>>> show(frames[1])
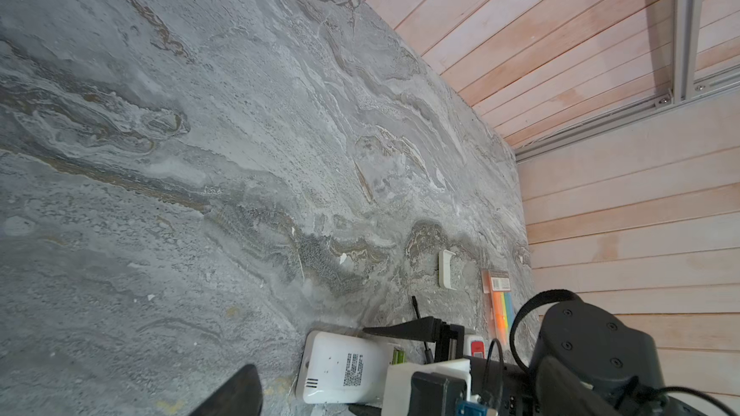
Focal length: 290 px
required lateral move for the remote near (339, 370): Left.
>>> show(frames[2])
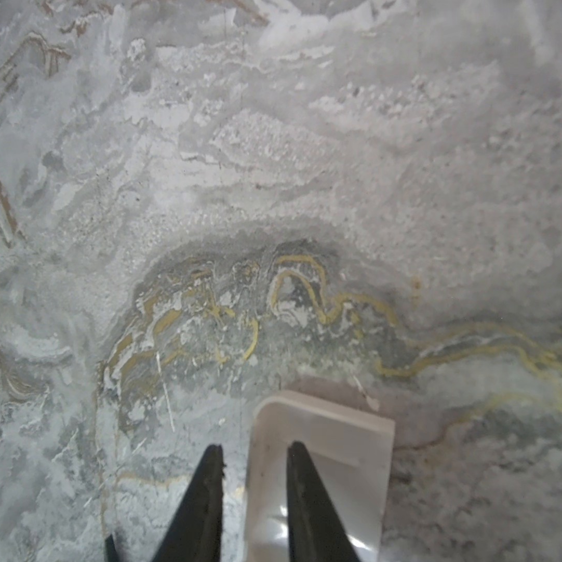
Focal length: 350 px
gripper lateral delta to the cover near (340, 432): 1.0 inches right.
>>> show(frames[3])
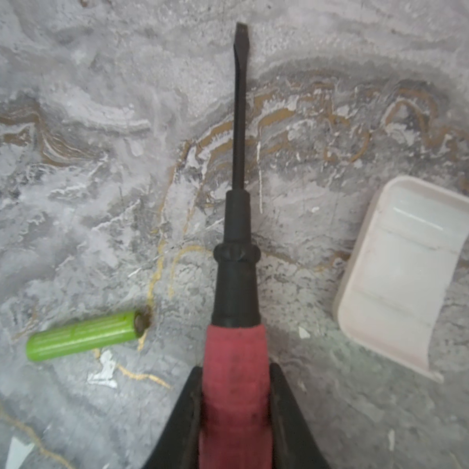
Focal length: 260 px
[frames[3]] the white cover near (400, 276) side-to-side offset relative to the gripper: 2.4 inches right.
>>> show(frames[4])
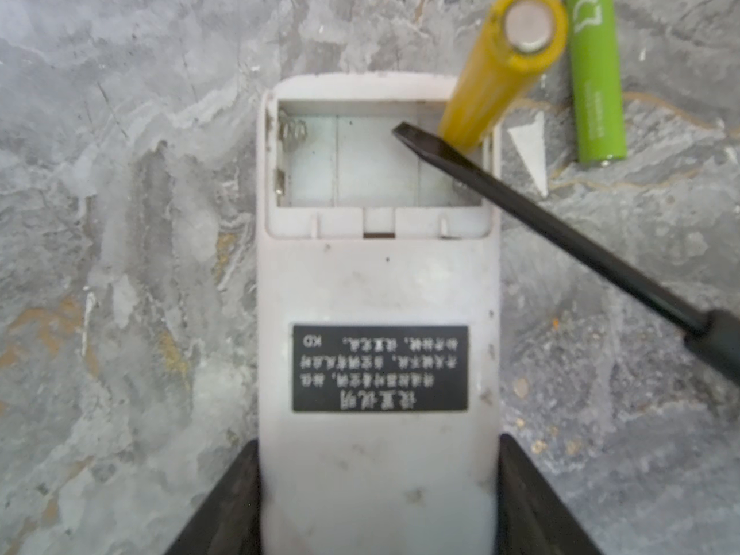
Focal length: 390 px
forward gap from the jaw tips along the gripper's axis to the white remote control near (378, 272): 0.3 inches.
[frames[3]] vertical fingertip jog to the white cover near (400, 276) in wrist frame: 1.3 inches up.
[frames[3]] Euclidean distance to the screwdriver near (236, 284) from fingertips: 1.4 inches.
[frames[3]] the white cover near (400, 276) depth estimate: 3.7 inches.
